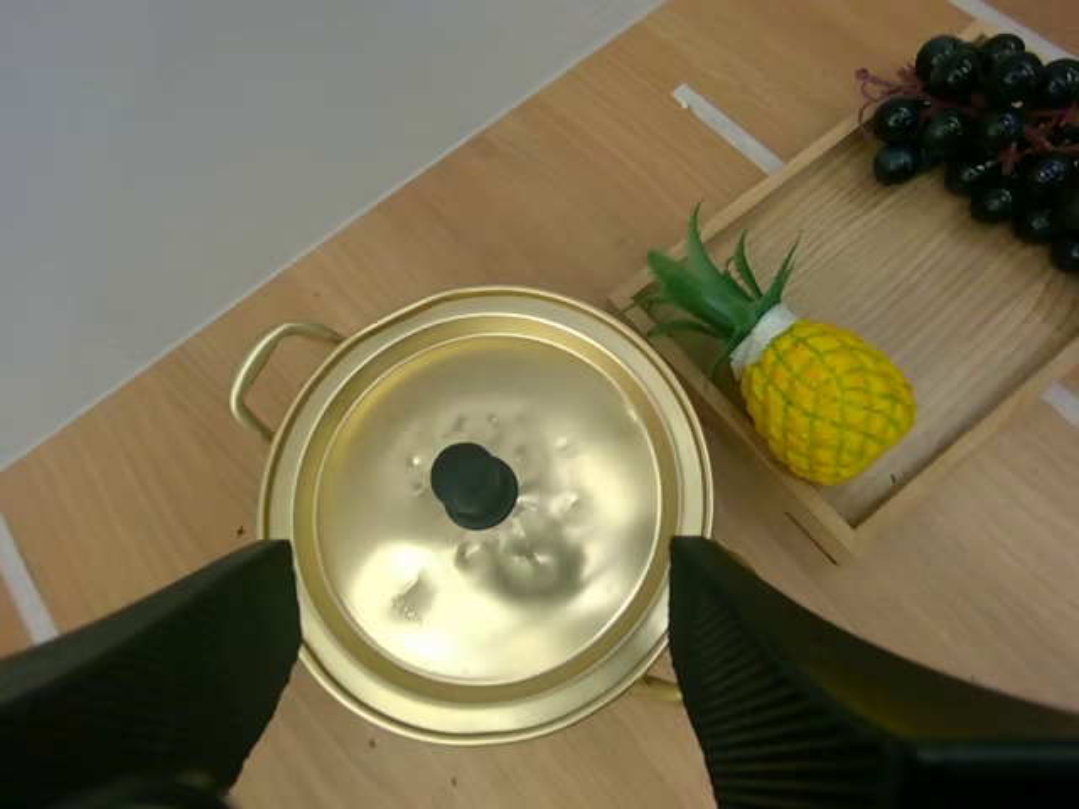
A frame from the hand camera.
I want to know how far the knob at (474, 484) is from the camera.

8.6 inches

Before I pick it up, is the knob at (474, 484) wider than 3 inches? Write 1 for yes and 0 for no.

0

